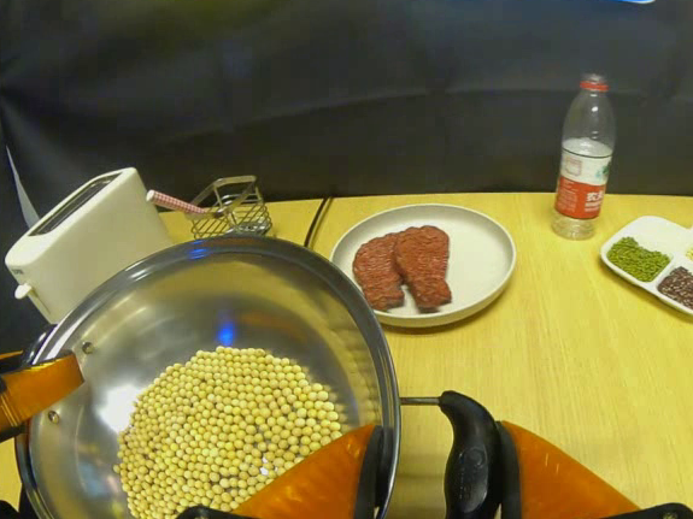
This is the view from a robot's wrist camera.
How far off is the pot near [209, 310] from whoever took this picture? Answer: around 26.6 centimeters
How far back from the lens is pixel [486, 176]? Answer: around 54.3 centimeters
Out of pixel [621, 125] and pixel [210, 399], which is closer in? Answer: pixel [210, 399]
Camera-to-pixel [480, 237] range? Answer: around 45.0 centimeters
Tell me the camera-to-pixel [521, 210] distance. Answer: around 50.4 centimeters
